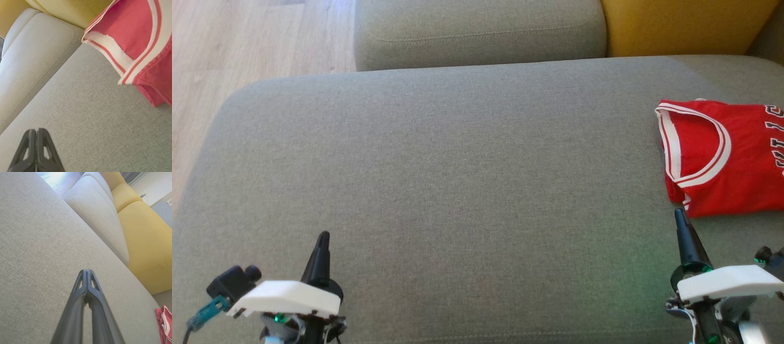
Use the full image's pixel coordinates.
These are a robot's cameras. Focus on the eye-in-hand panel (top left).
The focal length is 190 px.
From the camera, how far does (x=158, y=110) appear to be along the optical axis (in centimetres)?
21.0

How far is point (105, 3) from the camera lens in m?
0.590

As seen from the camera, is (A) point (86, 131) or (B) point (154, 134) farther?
(A) point (86, 131)

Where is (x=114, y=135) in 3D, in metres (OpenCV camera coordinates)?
(0.031, 0.054, 0.222)

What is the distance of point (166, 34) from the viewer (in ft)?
0.651

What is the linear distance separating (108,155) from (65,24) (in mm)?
685

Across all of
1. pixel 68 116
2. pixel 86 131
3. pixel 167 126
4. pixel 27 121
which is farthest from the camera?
pixel 27 121

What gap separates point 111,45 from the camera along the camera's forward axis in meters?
0.268

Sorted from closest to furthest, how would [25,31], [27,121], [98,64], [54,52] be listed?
[98,64], [27,121], [54,52], [25,31]

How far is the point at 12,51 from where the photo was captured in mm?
1327

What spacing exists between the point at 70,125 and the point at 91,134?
0.044m

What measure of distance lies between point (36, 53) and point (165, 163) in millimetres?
679

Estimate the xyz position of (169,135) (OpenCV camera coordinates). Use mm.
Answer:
(72, 44, 189)

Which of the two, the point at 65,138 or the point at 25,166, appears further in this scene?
the point at 65,138

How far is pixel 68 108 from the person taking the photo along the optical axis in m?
0.309

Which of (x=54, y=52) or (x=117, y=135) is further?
(x=54, y=52)

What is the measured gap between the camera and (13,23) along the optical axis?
2757 mm

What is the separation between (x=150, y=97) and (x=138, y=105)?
0.068 feet

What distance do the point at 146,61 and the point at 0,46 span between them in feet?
12.753

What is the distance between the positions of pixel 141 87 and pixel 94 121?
6.6 centimetres

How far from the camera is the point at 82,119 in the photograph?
271 millimetres

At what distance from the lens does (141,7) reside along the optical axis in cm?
23.7

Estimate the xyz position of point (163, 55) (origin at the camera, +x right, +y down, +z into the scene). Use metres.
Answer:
(0.061, -0.023, 0.186)
